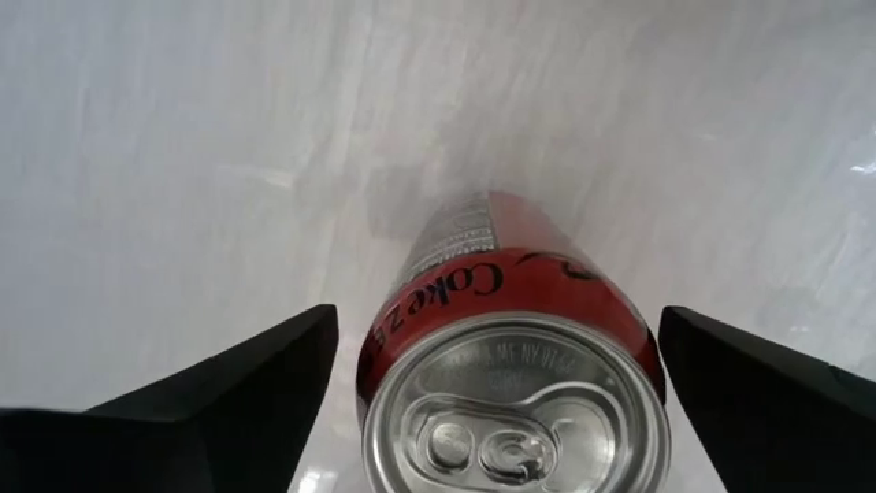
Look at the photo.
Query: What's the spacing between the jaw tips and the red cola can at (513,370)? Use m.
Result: Something like 0.028 m.
